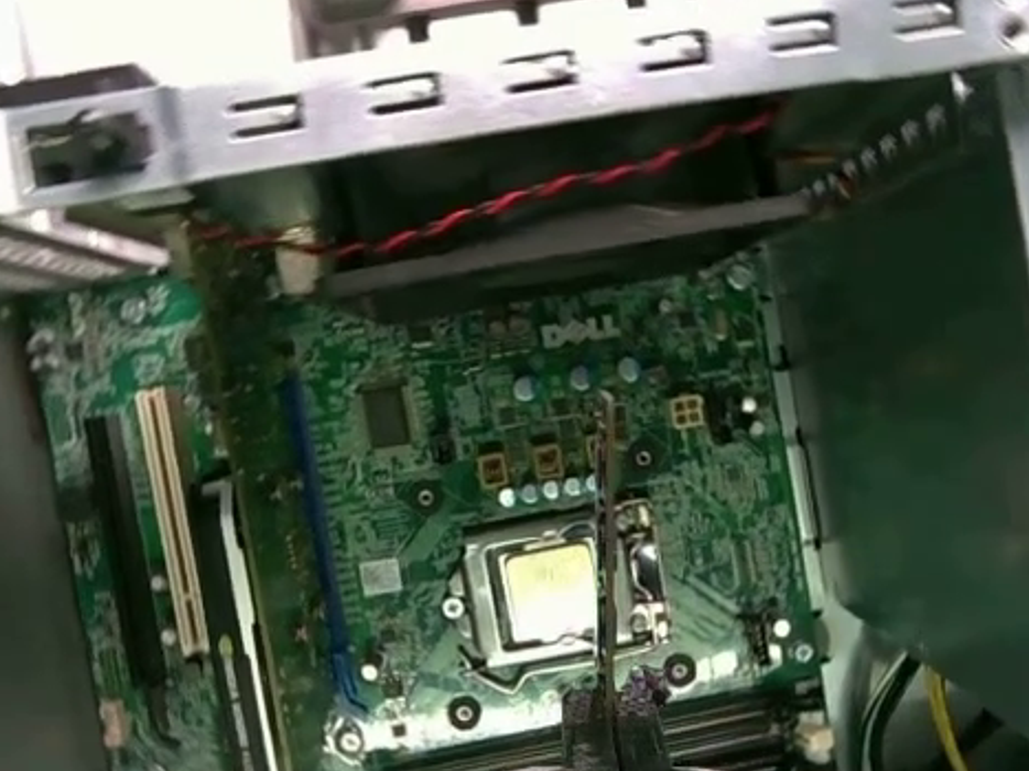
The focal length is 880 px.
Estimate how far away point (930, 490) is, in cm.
21.8
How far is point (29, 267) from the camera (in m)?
0.242
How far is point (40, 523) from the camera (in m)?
0.281
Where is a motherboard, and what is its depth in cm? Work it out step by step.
Pixel: (329, 509)
Edges: (77, 586), (788, 456)
Size in the image = √((788 - 77)² + (586 - 456)²) = 723 px
True size ≈ 24.4 cm
Distance from the camera = focal length × true size / size in the image = 880 × 24.4 / 723 = 29.7 cm
